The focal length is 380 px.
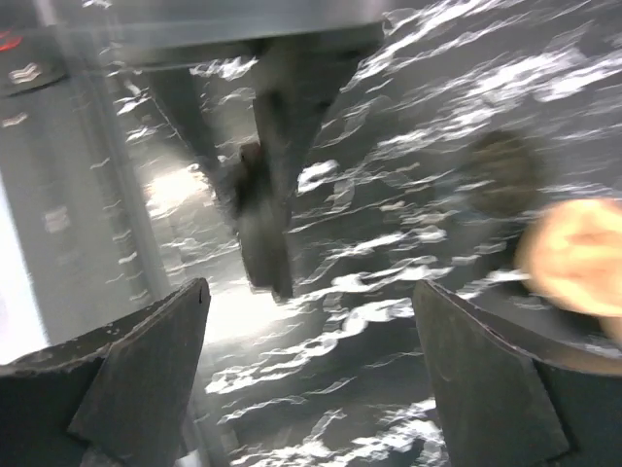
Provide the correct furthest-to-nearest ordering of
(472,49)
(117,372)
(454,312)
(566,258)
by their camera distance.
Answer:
(472,49)
(566,258)
(454,312)
(117,372)

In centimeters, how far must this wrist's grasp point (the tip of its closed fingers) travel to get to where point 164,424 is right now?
6.8

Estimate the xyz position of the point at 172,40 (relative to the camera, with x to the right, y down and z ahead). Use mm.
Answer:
(-35, -49, 94)

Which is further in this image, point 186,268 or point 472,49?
point 472,49

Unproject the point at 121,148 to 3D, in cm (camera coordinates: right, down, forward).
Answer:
(-22.2, -10.3, 43.6)

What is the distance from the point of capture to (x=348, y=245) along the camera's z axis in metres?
0.44

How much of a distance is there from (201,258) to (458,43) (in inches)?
15.76

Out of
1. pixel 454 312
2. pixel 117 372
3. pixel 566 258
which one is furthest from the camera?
pixel 566 258

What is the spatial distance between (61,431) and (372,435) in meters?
0.42

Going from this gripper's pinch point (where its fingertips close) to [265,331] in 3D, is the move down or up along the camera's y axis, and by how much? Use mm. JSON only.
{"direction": "down", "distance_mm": 85}

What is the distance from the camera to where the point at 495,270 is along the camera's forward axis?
0.44 meters

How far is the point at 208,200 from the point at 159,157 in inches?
3.01

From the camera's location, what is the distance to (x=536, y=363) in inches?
2.71

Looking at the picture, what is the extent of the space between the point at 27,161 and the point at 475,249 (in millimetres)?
523

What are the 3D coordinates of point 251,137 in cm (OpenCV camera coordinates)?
(-7.4, -11.6, 44.1)

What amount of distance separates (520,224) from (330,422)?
1.036 feet

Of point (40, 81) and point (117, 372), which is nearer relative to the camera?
point (117, 372)

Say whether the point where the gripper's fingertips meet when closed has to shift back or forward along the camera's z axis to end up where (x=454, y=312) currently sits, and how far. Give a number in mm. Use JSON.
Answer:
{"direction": "back", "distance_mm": 43}

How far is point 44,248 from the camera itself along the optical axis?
1.379 ft

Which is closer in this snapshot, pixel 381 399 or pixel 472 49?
pixel 381 399

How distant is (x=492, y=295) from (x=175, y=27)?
1.432 feet

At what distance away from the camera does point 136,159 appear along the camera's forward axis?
0.44 m

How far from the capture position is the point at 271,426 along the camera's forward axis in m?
0.42

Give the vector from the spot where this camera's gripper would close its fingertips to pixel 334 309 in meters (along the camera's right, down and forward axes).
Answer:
(0.024, 0.062, 0.281)

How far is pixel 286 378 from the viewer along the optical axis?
42.2cm

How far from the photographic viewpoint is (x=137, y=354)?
89 millimetres

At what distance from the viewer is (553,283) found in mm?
370
